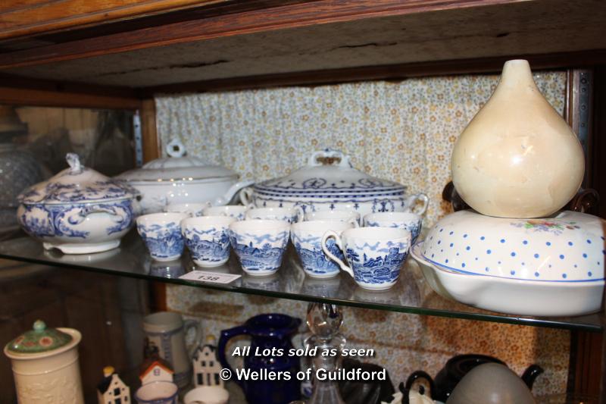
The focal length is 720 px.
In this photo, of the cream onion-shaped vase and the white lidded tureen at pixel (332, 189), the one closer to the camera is the cream onion-shaped vase.
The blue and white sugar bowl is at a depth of 1.093 meters.
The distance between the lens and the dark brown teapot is 1.054 meters.
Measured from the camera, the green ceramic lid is 1.148 meters away.
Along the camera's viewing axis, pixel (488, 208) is 0.855 meters out.
